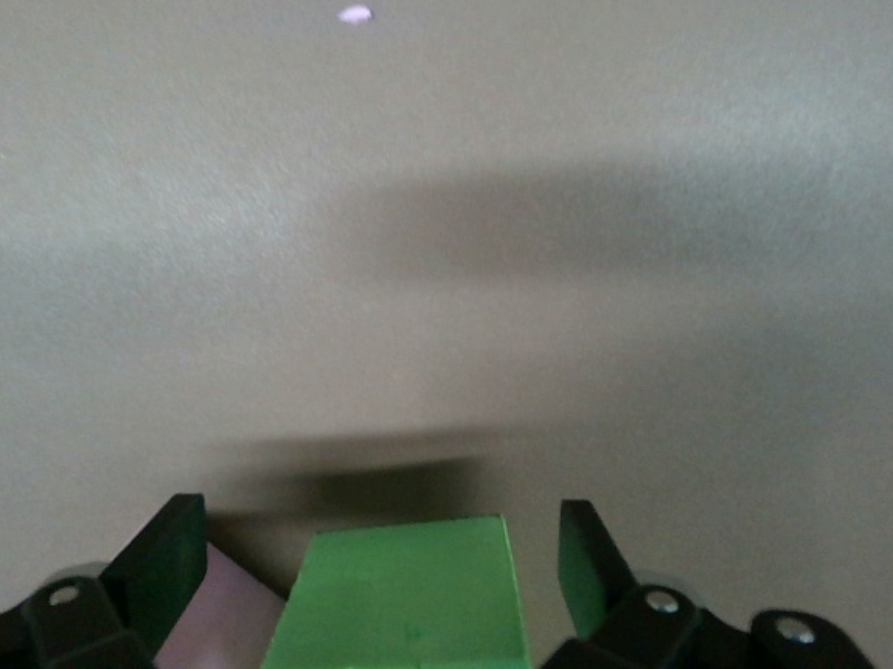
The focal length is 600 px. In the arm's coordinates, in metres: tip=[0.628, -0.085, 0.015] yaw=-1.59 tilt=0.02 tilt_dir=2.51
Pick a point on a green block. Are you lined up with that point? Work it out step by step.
Green block: pixel (399, 598)
Going straight down, the gripper lands at: (388, 497)
Offset right in the image ≈ 0.005 m
Offset up in the image ≈ -0.012 m
Image right, in the arm's axes = (cos(yaw), sin(yaw)) = (cos(-1.59), sin(-1.59)) = (-0.019, -1.000)
Image up, in the arm's axes = (-sin(yaw), cos(yaw)) = (1.000, -0.019)
Move = offset right · image right + offset up · image up = 0.005 · (-0.019, -1.000) + (-0.012) · (1.000, -0.019) = (-0.012, -0.005) m
New position = tip + move = (0.628, -0.085) + (-0.012, -0.005) = (0.616, -0.090) m
Length of the move = √((-0.012)² + (-0.005)²) = 0.013 m
Lined up (within 0.02 m)? 0.013 < 0.02, so yes
